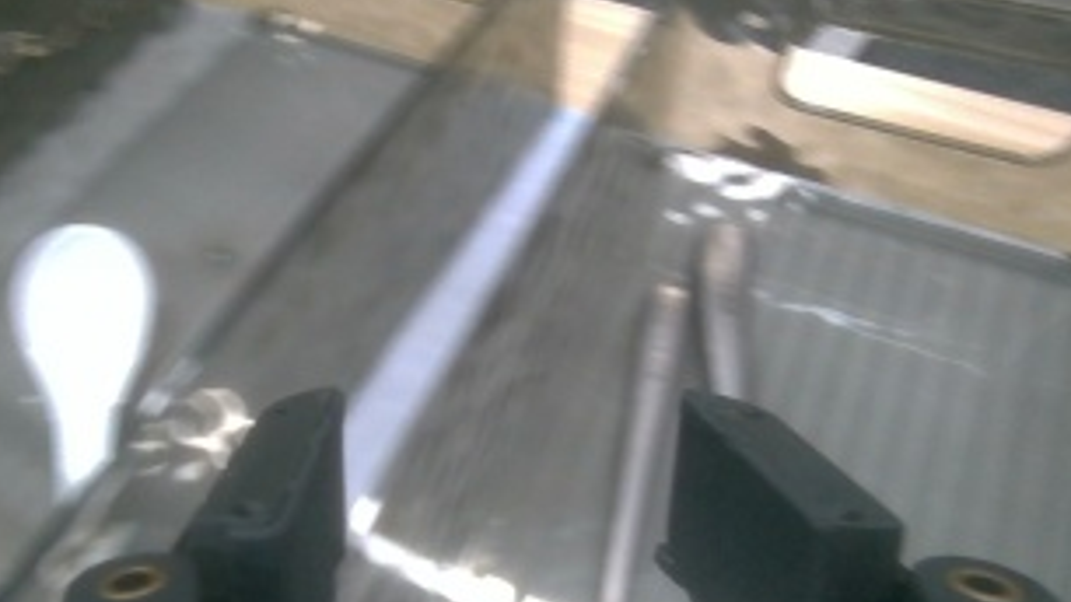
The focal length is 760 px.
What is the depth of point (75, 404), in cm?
23.2
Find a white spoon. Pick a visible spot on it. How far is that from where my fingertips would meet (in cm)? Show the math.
Where the fingertips would meet: pixel (500, 440), depth ≈ 11.2 cm
White spoon: pixel (82, 299), depth ≈ 24.6 cm
Forward = object depth - fingertip depth = 24.6 - 11.2 = 13.4 cm
Right of the fingertips ≈ -12.5 cm
Down from the fingertips ≈ -3.8 cm
Distance = √(forward² + right² + down²) = √(13.4² + (-12.5)² + (-3.8)²) = 18.7 cm
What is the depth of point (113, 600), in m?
0.063
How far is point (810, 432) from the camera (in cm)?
22.3
